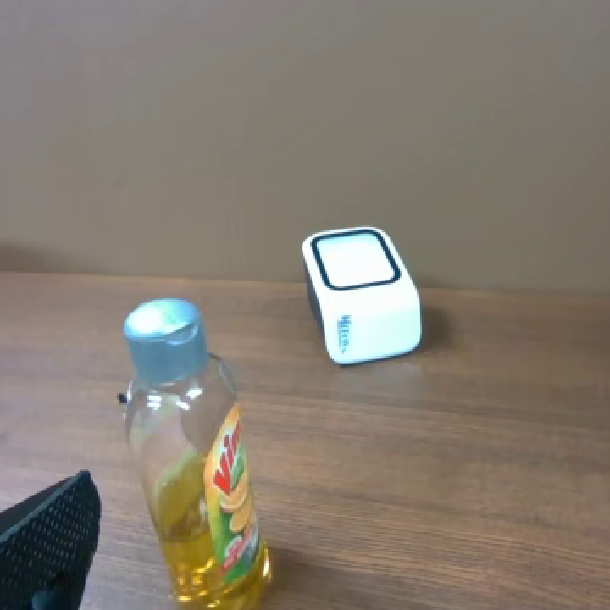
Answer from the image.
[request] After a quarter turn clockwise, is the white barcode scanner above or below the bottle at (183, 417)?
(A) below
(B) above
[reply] (A) below
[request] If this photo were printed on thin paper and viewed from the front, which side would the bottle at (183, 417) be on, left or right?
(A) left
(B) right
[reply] (A) left
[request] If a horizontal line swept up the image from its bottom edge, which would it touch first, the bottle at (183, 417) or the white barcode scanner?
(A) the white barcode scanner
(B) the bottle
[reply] (B) the bottle
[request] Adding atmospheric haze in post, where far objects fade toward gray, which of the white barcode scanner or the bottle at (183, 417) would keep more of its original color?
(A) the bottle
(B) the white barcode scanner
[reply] (A) the bottle
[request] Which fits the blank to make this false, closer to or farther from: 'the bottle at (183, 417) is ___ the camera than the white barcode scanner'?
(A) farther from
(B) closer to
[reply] (A) farther from
